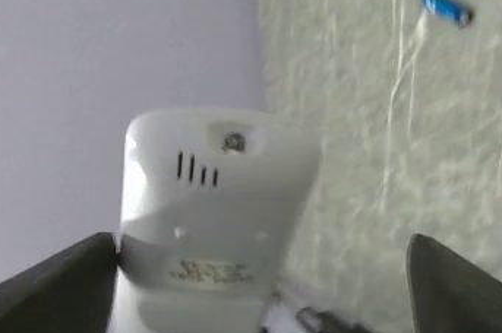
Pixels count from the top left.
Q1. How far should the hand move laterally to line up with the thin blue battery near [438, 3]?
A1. 10.3 cm to the right

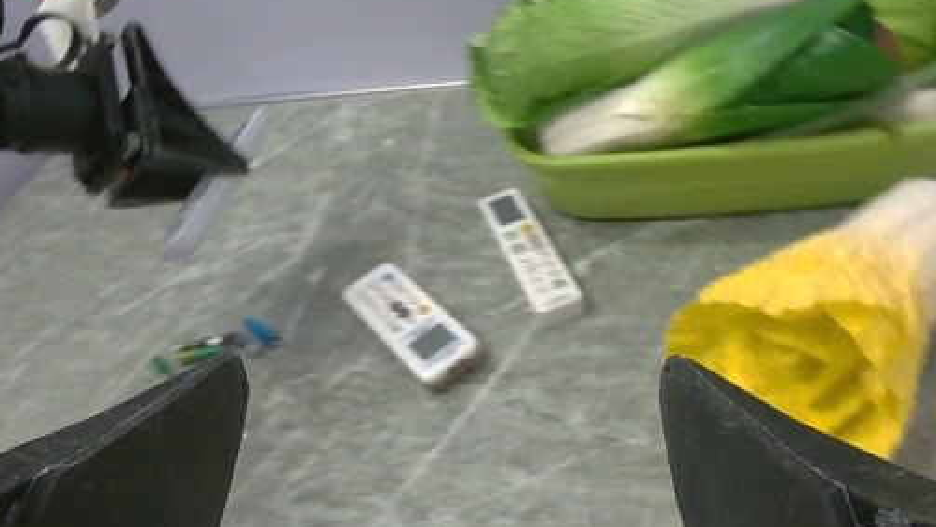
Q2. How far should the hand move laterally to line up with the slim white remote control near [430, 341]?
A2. 2.8 cm to the left

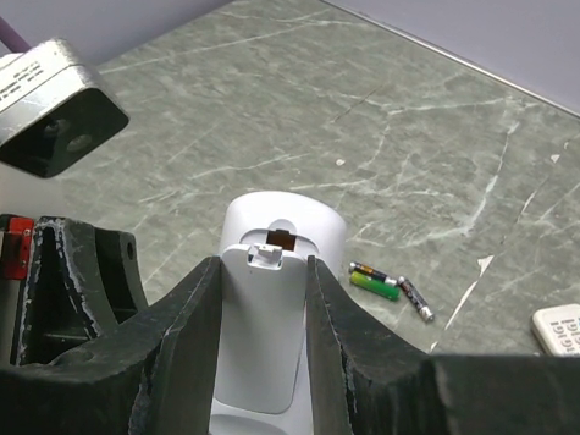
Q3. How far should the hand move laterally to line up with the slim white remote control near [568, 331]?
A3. 23.4 cm to the right

